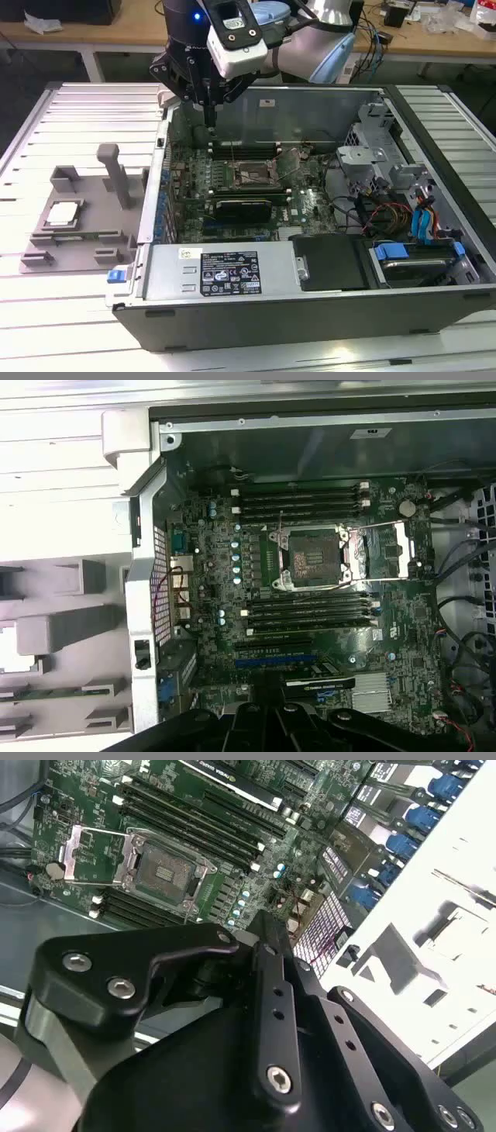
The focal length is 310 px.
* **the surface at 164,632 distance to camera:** 29.4 cm
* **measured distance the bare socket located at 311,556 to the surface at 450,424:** 17.9 cm
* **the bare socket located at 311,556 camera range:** 35.8 cm
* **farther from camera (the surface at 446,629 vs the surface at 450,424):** the surface at 446,629
